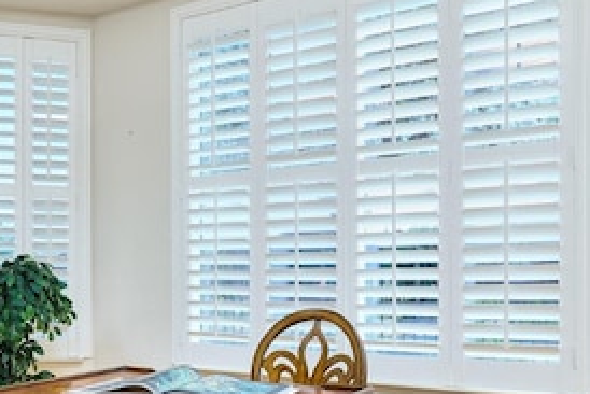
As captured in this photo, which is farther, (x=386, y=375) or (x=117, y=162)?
(x=117, y=162)

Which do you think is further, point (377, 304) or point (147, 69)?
point (147, 69)

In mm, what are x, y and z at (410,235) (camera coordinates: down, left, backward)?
(179, -478, -2780)

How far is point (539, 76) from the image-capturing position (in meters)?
2.64

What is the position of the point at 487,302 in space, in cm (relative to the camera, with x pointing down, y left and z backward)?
(43, -76, -260)

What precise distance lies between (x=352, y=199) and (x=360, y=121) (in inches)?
13.5

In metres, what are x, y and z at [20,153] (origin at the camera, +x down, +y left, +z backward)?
(-0.24, 1.56, -3.51)

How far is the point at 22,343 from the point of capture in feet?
9.48

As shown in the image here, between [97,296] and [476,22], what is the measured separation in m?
2.39

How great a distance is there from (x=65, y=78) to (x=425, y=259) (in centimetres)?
231

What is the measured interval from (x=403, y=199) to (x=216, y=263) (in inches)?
39.9

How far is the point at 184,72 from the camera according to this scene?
3.47 metres

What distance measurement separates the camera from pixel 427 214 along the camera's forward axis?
2.76m

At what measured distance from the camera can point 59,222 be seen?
3.56m

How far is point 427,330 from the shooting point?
2.68 meters

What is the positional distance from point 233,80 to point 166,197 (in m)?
0.71

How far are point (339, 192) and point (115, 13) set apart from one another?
5.91 ft

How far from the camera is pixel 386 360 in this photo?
2.76m

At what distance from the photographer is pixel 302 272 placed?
2.98 m

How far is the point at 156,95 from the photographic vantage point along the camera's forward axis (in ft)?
11.7

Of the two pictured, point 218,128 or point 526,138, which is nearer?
point 526,138
